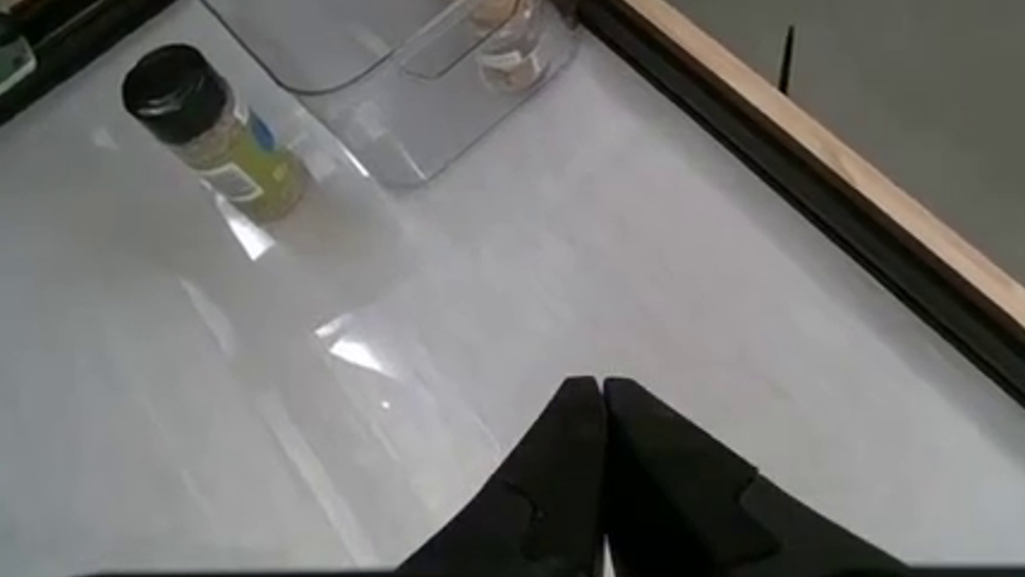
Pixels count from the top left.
Operator: In this image, is the black cap at (171, 87) narrower than 0.7 inches? (yes/no)
Robot: No.
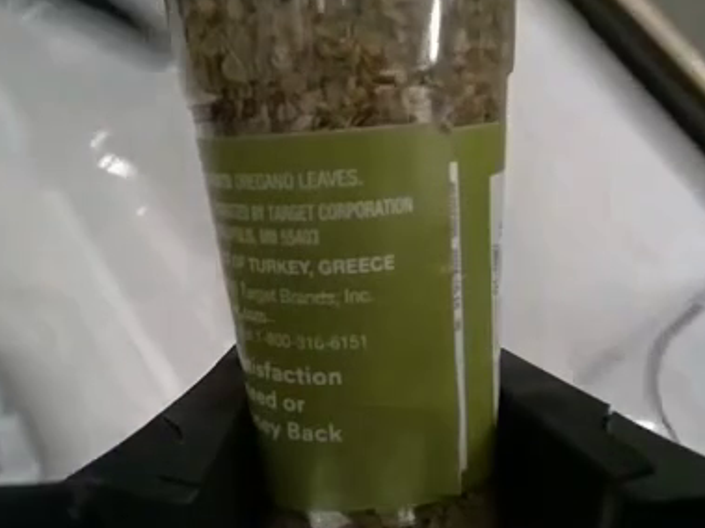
Operator: In this image, is the green label narrower than 2 inches? (yes/no)
Robot: Yes.
